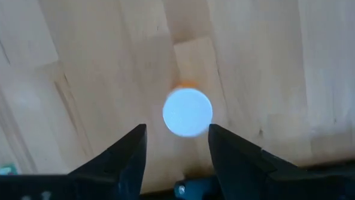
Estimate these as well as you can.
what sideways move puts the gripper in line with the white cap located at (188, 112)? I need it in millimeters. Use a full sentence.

With respect to the gripper tips, the lateral displacement of the white cap located at (188, 112) is 13 mm to the right.

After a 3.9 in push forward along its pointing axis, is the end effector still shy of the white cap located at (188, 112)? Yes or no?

no

